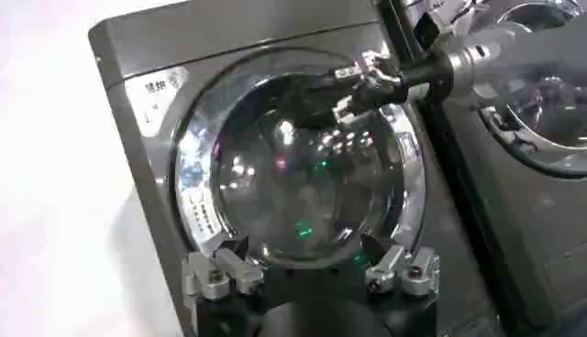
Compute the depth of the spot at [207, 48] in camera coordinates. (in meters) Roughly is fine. about 0.64 meters
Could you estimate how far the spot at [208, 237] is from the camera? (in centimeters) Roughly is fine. about 57 centimeters
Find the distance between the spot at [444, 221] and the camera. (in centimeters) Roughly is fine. about 71 centimeters
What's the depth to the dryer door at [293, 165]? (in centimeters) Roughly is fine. about 67 centimeters
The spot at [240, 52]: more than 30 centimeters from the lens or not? yes
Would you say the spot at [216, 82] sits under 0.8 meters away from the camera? yes
